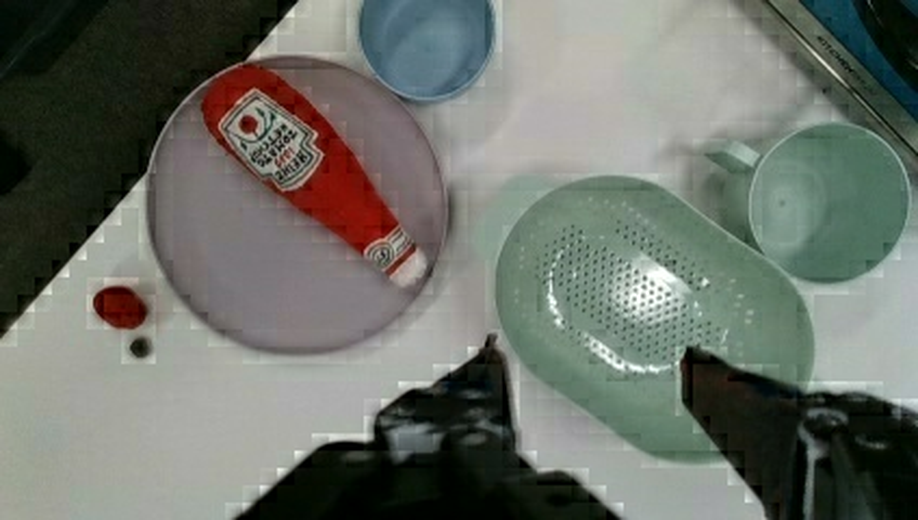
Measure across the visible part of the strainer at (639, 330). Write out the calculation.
Real size ~ 17.9 cm
Edges: (584, 407), (714, 226)
Apparent size = sqrt((714 - 584)**2 + (407 - 226)**2) = 223 px
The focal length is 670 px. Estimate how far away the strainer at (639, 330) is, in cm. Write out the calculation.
Depth = focal length * real size / apparent size = 670 * 17.9 / 223 = 53.8 cm
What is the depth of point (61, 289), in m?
0.573
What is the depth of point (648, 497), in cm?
58.8
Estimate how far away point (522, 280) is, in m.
0.551
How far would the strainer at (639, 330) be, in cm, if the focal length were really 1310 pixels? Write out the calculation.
Depth = focal length * real size / apparent size = 1310 * 17.9 / 223 = 105.2 cm
